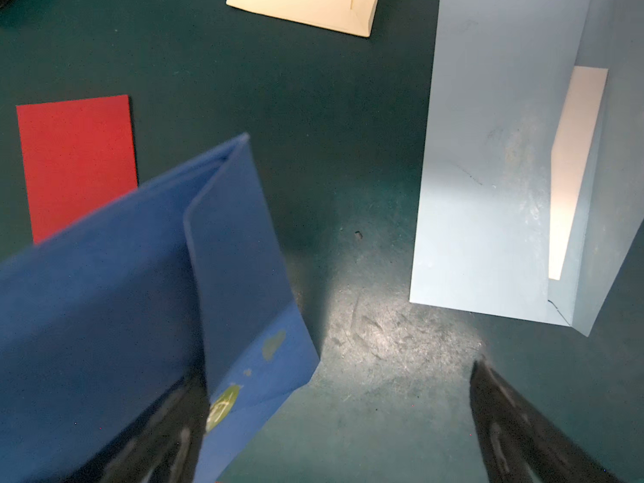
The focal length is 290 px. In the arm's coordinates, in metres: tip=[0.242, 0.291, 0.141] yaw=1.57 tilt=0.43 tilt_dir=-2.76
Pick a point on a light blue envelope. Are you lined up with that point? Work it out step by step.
Light blue envelope: at (495, 167)
Where the gripper would land: (362, 279)
Error right in the image ≈ 0.090 m
Error up in the image ≈ 0.078 m
Image right, in the arm's axes = (cos(yaw), sin(yaw)) = (cos(1.57), sin(1.57)) = (0.001, 1.000)
Image up, in the arm's axes = (-sin(yaw), cos(yaw)) = (-1.000, 0.001)
Move = error right × image right + error up × image up = 0.090 × (0.001, 1.000) + 0.078 × (-1.000, 0.001) = (-0.078, 0.090) m
New position = tip + move = (0.242, 0.291) + (-0.078, 0.090) = (0.164, 0.381) m
Distance to move = √((-0.078)² + 0.090²) = 0.119 m
Lined up (within 0.02 m)? 0.119 ≥ 0.02, so no
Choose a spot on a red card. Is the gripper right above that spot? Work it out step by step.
Red card: at (75, 159)
Where the gripper would land: (362, 279)
Error right in the image ≈ -0.249 m
Error up in the image ≈ 0.087 m
Image right, in the arm's axes = (cos(yaw), sin(yaw)) = (cos(1.57), sin(1.57)) = (0.001, 1.000)
Image up, in the arm's axes = (-sin(yaw), cos(yaw)) = (-1.000, 0.001)
Move = error right × image right + error up × image up = -0.249 × (0.001, 1.000) + 0.087 × (-1.000, 0.001) = (-0.087, -0.249) m
New position = tip + move = (0.242, 0.291) + (-0.087, -0.249) = (0.155, 0.042) m
Distance to move = √((-0.087)² + (-0.249)²) = 0.264 m
Lined up (within 0.02 m)? 0.264 ≥ 0.02, so no
